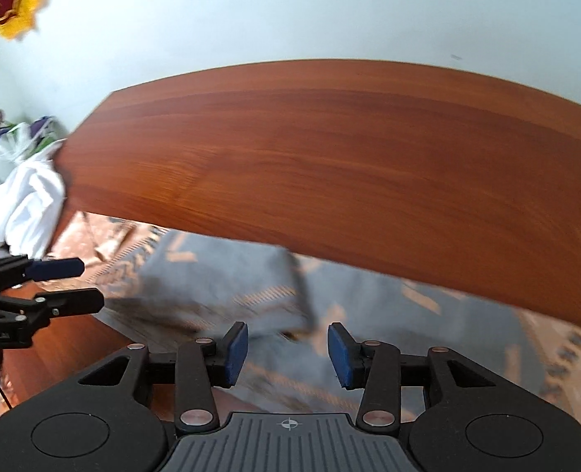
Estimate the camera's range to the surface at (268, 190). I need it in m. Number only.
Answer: 0.334
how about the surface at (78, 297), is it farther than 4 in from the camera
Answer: Yes.
